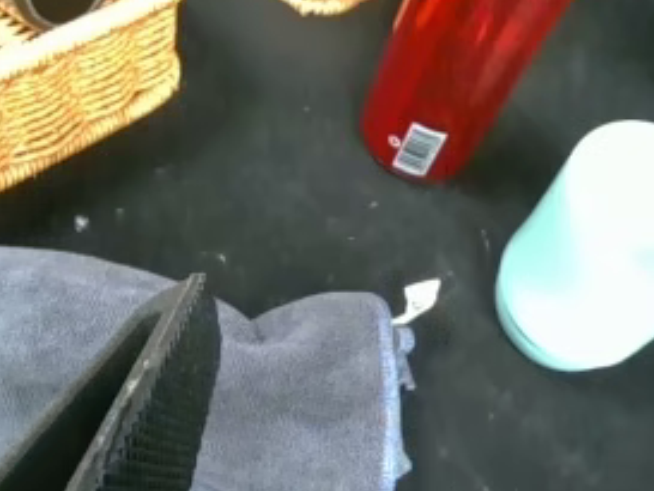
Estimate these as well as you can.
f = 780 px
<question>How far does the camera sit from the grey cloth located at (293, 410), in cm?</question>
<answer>25.9</answer>
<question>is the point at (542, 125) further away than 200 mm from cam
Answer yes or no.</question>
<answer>yes</answer>
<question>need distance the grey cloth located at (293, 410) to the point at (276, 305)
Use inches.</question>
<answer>2.8</answer>
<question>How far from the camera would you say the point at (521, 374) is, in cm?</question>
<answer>33.2</answer>
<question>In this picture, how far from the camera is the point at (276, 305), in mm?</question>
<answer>324</answer>
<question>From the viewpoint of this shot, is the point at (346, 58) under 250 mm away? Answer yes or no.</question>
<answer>no</answer>
